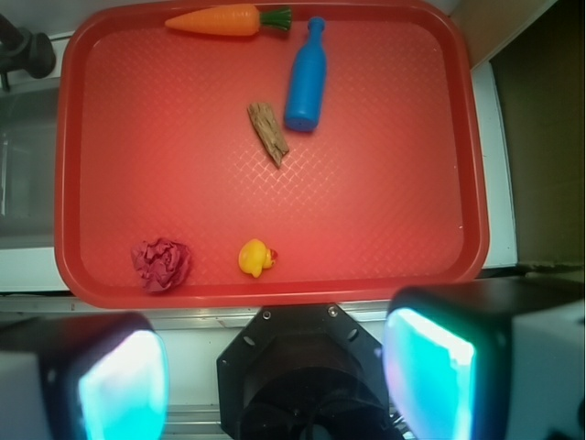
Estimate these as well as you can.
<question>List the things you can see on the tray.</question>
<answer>There is a carrot, a blue bottle, a piece of brown wood or bark, a crumpled ball of red paper and a small yellow rubber duck.</answer>
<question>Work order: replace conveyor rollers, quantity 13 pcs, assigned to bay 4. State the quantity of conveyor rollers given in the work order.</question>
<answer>13 pcs</answer>
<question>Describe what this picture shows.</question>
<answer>A red tray seen from above holds a few small, scattered objects, with parts of a gripper at the bottom of the view.</answer>
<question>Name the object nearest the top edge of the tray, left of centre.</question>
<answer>a toy carrot</answer>
<question>I need the actual distance from the spot at 25,249 to the red tray at 385,183, not the on-screen one. (in mm) Roughly is fine.</question>
<answer>345 mm</answer>
<question>What is the depth value of the orange carrot at 221,19 in mm? Roughly is fine.</question>
<answer>263 mm</answer>
